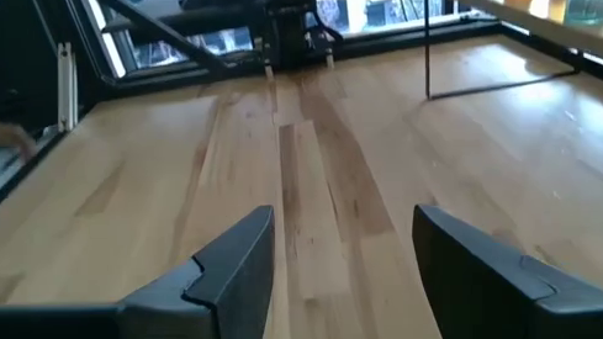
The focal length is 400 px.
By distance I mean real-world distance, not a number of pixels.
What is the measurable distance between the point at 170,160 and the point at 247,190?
13.1cm

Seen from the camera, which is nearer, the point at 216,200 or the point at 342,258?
the point at 342,258

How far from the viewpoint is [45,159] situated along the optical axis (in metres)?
0.530

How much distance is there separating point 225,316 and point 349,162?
35.5 centimetres

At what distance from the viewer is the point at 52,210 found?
16.54 inches

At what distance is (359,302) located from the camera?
0.264 metres

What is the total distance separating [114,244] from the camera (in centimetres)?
35.6

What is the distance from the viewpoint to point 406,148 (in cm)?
41.6

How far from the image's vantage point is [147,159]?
48.5cm

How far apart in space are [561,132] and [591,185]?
0.304ft

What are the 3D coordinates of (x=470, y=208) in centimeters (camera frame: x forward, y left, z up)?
(32.2, -13.8, -3.2)

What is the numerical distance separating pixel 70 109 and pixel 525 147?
0.626 metres

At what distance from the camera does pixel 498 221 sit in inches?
12.01

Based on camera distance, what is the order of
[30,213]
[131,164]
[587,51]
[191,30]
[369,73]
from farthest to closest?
1. [191,30]
2. [369,73]
3. [131,164]
4. [30,213]
5. [587,51]

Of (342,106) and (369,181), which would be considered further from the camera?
(342,106)

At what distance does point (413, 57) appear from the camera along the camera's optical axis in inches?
25.63

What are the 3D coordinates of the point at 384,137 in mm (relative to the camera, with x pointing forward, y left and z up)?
(441, -92, 36)
